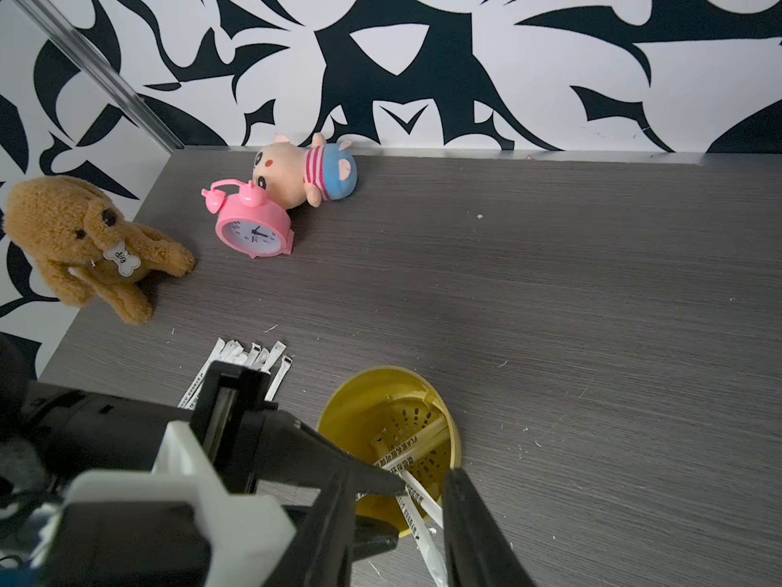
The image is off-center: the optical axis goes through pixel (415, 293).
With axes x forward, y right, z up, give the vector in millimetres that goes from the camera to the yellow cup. 301, -15, -91
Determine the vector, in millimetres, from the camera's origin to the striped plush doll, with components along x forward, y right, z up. 510, -162, 175
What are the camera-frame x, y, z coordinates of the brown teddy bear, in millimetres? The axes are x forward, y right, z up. 464, -437, 58
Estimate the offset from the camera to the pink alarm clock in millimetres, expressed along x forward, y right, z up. 486, -222, 97
